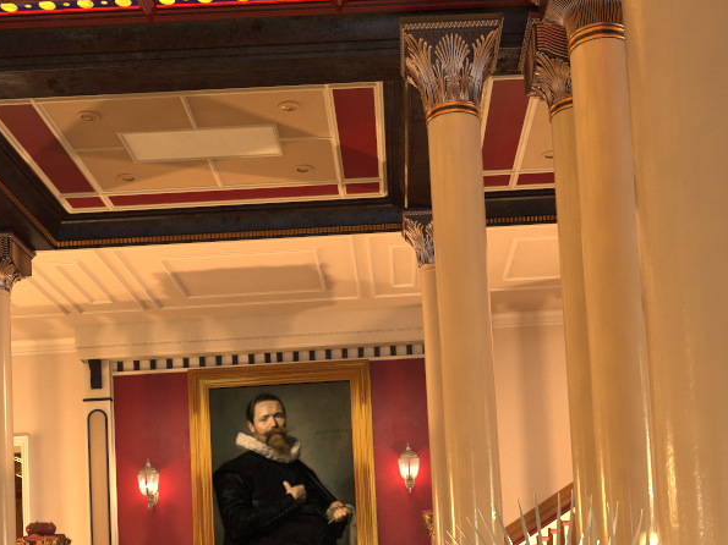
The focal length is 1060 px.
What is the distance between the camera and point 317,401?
49.4 ft

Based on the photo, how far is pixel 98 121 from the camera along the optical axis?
9305 mm

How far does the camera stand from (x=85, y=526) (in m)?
14.9

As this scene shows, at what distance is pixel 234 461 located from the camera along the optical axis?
1483cm

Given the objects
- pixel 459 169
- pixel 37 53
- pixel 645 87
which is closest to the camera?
pixel 645 87

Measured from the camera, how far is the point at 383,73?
810 cm

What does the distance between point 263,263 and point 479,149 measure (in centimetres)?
602

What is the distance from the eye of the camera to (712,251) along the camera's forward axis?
3.98 feet

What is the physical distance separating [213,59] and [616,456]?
3965 mm

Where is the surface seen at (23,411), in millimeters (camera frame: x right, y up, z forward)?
(-4798, -1970, 15433)

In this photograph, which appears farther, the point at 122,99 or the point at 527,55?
the point at 122,99

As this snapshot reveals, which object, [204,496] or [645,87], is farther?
[204,496]

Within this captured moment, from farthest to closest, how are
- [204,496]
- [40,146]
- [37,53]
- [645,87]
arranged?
[204,496]
[40,146]
[37,53]
[645,87]

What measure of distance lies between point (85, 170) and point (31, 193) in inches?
24.7

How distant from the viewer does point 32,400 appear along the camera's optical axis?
15486mm

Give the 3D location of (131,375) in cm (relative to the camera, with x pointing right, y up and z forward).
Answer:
(-325, -145, 1529)

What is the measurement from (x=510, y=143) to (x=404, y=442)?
6.00 meters

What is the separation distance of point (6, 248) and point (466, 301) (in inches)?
209

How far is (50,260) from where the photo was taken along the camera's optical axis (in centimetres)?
1266

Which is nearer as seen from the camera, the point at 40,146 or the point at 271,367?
the point at 40,146

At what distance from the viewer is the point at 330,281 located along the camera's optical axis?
1382cm

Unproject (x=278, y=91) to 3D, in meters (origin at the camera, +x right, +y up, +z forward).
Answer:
(-0.67, 1.34, 8.87)

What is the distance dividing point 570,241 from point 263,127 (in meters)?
3.36
